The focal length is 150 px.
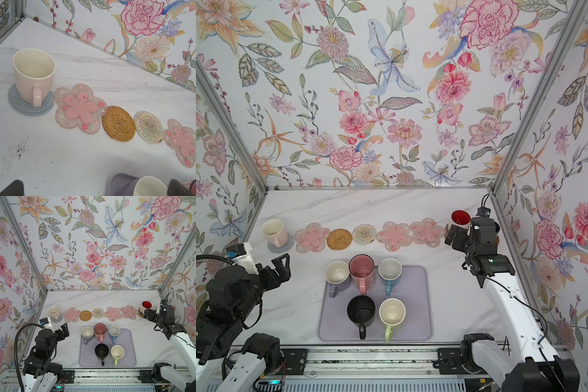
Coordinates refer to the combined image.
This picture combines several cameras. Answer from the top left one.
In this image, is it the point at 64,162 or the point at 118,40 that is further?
the point at 118,40

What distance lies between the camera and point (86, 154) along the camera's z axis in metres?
0.344

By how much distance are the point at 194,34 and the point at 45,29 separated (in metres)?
0.567

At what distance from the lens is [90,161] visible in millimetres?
337

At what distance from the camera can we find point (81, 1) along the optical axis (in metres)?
0.551

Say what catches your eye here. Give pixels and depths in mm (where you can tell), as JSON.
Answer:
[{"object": "grey knitted coaster", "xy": [21, 108], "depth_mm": 343}, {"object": "cream-pink mug", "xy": [33, 74]}]

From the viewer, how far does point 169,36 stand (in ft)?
1.978

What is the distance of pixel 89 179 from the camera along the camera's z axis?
1.032ft

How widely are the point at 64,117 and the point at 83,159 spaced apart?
10.8cm

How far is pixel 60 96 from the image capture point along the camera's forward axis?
1.337ft

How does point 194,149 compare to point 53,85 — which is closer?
point 53,85

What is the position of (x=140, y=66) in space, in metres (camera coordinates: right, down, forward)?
(0.195, -0.135, 0.700)

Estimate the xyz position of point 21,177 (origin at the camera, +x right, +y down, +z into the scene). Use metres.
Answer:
(-0.143, 0.140, 0.272)

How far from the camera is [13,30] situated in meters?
0.496

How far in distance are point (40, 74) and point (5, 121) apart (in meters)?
0.122

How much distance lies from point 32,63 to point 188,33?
0.577m

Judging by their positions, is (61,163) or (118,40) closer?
(61,163)

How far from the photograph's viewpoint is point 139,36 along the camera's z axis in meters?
0.614
